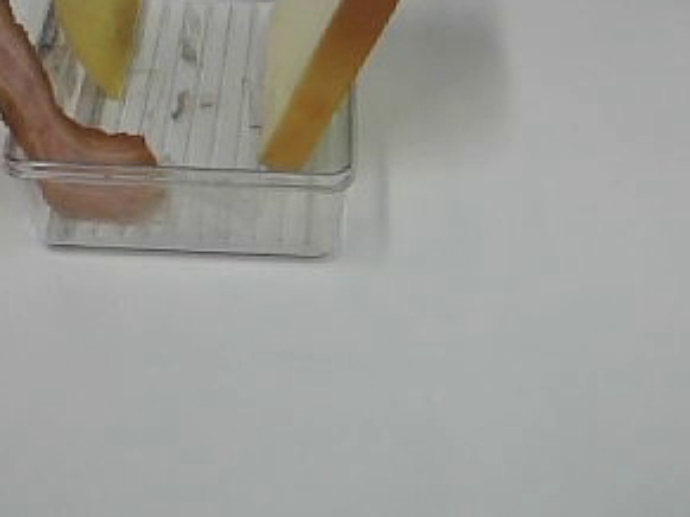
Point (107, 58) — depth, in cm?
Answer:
approx. 54 centimetres
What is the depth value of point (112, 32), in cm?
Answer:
approx. 55 centimetres
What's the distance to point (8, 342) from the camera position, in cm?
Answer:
approx. 44 centimetres
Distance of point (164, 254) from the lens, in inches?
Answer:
approx. 19 inches
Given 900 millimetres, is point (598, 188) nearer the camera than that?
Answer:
yes
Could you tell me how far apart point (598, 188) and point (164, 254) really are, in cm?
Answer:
approx. 19 centimetres
